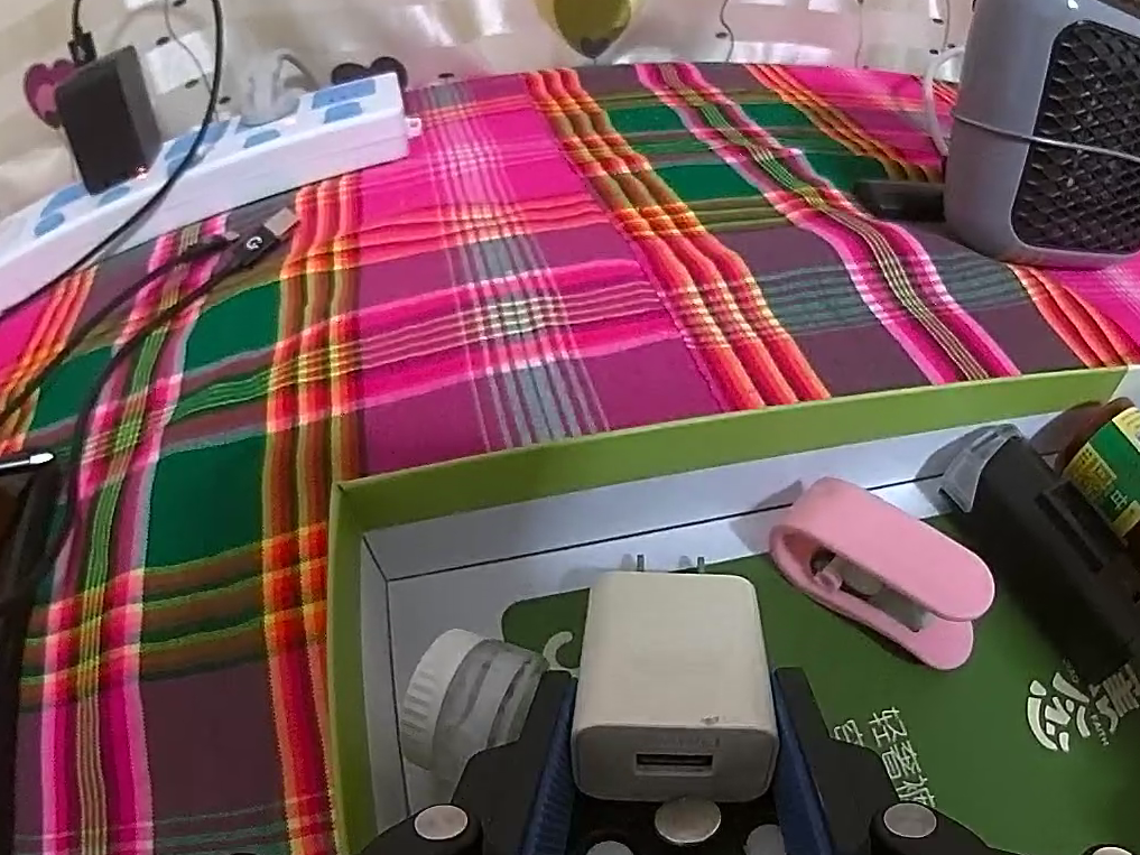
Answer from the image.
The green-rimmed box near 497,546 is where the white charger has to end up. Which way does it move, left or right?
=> left
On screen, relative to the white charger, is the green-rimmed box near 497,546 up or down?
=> up
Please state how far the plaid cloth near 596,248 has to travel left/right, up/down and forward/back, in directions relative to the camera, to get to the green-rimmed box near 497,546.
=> left: 1.2 cm, then down: 10.1 cm, then back: 8.4 cm
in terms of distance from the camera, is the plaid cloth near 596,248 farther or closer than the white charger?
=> farther
